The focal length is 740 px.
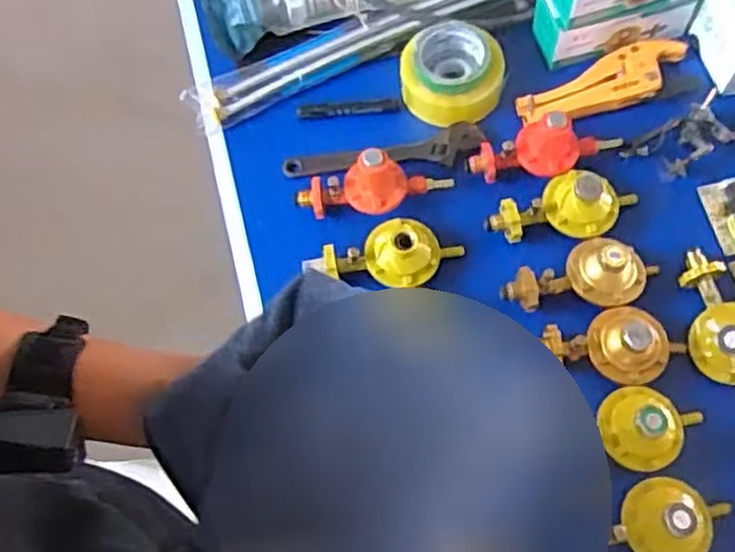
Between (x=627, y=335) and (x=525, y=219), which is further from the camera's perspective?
(x=525, y=219)

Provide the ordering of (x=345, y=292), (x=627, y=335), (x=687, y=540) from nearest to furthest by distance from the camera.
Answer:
(x=345, y=292), (x=687, y=540), (x=627, y=335)

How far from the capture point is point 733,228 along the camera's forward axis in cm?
85.5

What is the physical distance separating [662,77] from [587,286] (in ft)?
1.022

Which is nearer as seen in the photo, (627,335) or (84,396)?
(84,396)

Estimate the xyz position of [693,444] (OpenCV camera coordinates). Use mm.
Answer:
(342, 176, 780)

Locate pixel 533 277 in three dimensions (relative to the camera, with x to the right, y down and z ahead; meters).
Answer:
(0.184, 0.002, 0.825)

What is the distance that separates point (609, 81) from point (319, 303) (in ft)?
2.136

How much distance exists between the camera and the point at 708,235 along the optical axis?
85.5cm

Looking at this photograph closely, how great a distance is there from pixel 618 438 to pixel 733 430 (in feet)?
0.435

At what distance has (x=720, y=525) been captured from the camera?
2.421 feet

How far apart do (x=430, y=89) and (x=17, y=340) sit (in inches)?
23.97

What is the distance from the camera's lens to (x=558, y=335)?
0.800 meters

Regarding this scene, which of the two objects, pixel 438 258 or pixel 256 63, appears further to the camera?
pixel 256 63

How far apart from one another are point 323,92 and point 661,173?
1.423ft

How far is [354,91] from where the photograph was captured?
3.197 ft

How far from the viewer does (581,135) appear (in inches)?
36.06

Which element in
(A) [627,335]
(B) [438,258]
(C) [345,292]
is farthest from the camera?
(B) [438,258]

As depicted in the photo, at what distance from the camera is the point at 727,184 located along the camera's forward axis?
0.874 meters

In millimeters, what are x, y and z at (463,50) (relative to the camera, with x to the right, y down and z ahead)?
(123, -289, 954)

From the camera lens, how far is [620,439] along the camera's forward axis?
0.746 m

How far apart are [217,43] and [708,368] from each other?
74.8cm

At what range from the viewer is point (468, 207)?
2.899 feet
